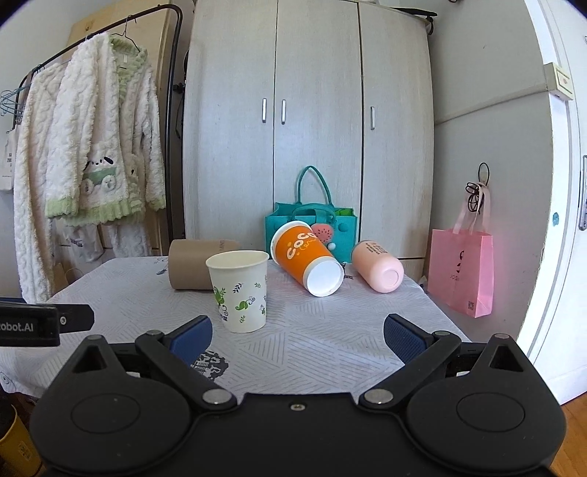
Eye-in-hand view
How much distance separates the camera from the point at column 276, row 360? 0.252 m
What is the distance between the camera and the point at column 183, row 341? 0.096 m
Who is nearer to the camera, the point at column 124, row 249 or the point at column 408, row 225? the point at column 124, row 249
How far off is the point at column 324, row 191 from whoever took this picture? 1.034 m
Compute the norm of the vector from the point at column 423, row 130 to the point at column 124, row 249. 1.373 m
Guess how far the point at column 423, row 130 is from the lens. 1.018 m
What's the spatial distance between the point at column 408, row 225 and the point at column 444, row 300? 0.384 m
